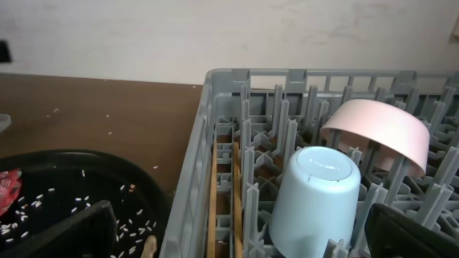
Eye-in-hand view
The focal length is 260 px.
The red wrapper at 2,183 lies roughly 38 centimeters from the fingertips.
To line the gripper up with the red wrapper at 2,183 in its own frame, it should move 30 centimeters left and 14 centimeters down.
